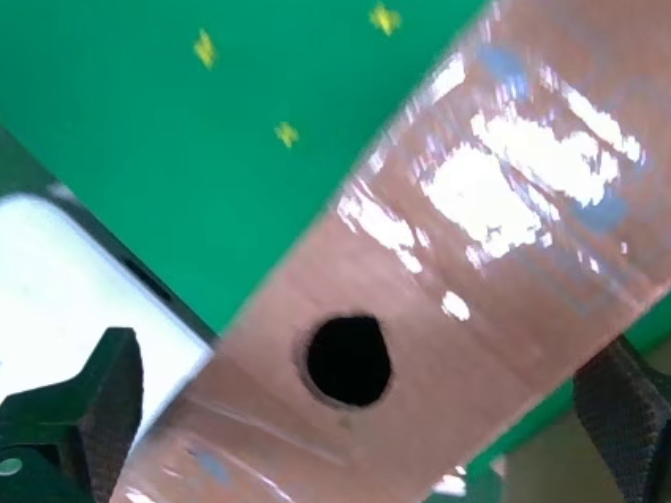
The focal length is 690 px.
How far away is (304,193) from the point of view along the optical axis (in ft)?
1.249

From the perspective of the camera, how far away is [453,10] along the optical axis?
1.094 feet

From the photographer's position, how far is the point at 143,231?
1.375ft

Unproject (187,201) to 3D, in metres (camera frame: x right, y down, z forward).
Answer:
(-0.086, -0.029, 0.403)

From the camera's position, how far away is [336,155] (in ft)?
1.212

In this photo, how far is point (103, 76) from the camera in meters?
0.397

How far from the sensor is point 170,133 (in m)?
0.395

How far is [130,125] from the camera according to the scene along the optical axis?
40.1 centimetres

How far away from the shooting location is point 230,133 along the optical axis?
384mm

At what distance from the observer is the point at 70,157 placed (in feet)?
1.372

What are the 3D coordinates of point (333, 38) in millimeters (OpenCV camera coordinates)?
(-2, -105, 353)
